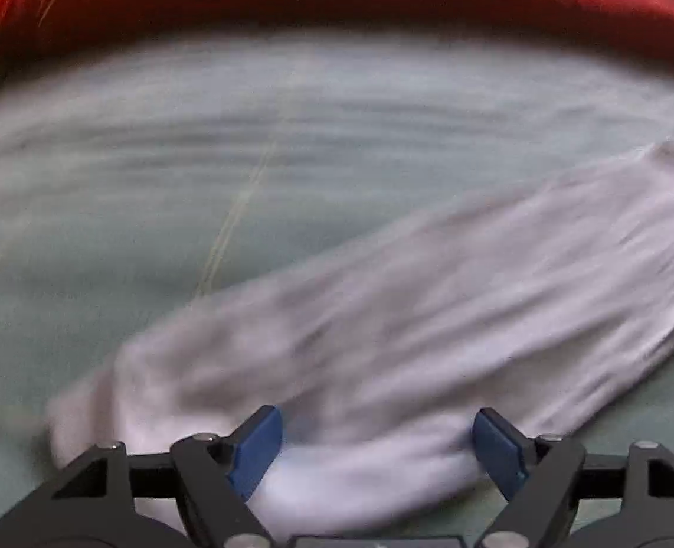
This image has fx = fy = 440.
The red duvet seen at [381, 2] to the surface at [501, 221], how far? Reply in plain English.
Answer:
43.3 cm
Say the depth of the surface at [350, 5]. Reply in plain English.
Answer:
The camera is 50.7 cm from the surface at [350, 5].
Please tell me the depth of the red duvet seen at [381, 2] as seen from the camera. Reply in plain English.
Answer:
It's roughly 50.1 cm from the lens.
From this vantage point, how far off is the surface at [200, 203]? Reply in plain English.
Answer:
Around 24.2 cm.
